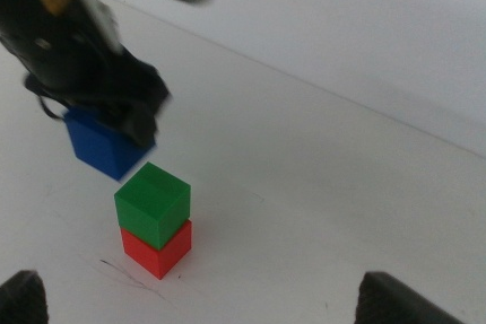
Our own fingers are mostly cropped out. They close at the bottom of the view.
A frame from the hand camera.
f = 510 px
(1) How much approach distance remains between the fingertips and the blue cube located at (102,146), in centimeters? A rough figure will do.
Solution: Approximately 25 centimeters.
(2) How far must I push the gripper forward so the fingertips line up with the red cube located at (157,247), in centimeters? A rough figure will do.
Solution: 32 centimeters more.
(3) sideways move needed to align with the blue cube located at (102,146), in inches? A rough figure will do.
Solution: Roughly 2 inches left.
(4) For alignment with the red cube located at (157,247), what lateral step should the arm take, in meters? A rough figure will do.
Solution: Around 0.02 meters left.
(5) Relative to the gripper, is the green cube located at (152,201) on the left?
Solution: yes
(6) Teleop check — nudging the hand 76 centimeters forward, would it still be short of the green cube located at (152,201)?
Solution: no
